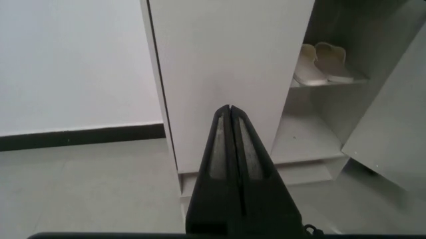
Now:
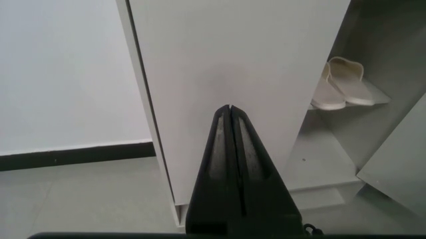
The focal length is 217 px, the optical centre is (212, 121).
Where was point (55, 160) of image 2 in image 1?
[68, 140]
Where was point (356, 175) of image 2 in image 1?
[341, 150]
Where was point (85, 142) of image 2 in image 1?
[96, 123]
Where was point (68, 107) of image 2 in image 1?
[82, 89]
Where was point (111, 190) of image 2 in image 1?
[119, 166]
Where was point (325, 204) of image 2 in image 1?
[314, 179]
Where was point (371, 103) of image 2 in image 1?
[351, 81]
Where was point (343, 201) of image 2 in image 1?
[330, 177]
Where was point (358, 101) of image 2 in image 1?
[339, 80]
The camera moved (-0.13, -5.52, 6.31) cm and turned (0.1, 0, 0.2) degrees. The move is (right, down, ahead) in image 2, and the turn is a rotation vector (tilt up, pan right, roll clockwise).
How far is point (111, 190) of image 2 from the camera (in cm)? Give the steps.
Same point in image 1: (119, 166)
Lens distortion: small
Corrected for the turn = (119, 166) rotated by (-0.1, 0, -0.2) degrees = (119, 167)
Parallax in y = 167 - 190 = -23 px
Pixels from centre = 167 - 121 = 46 px
Depth = (focal length · move down - pixels from centre · move ahead) / parallax = (217 · (-5.52) - 46 · 6.31) / (-23) = (-1197.84 - 290.26) / (-23) = -1488.1 / (-23) = 64.7 cm
